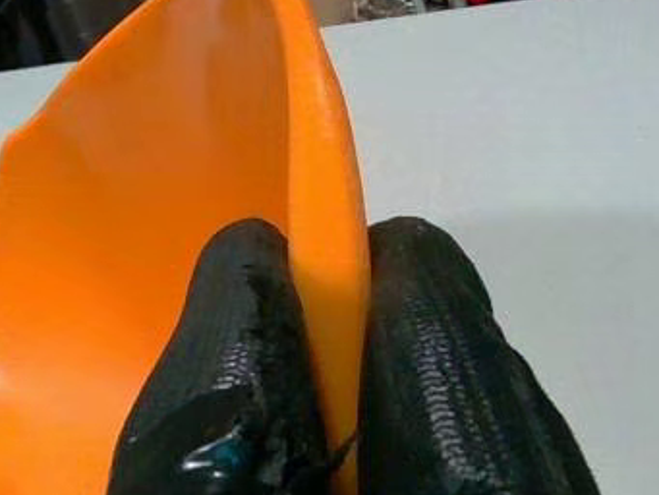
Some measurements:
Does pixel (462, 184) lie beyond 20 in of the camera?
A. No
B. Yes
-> A
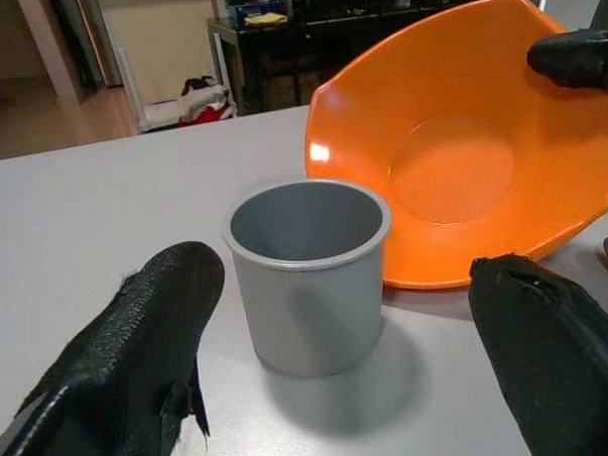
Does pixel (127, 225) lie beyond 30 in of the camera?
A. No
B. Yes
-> A
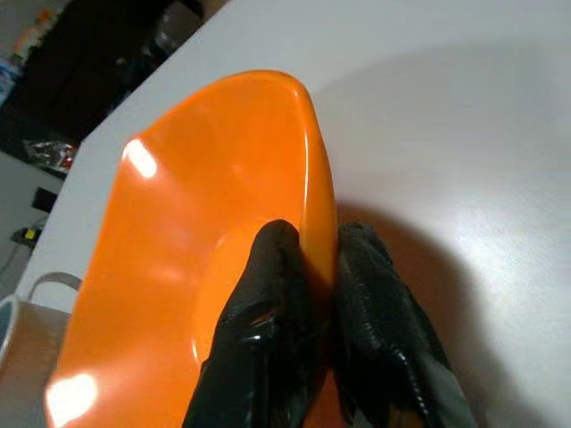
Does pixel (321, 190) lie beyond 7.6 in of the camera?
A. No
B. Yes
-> A
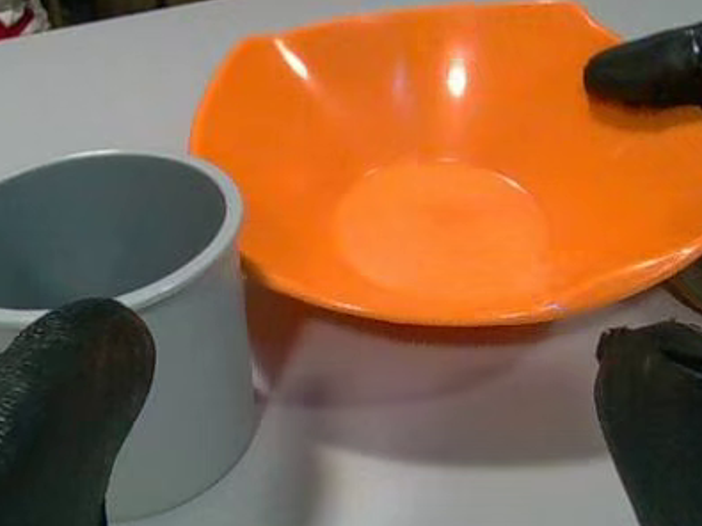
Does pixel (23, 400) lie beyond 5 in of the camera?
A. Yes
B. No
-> B
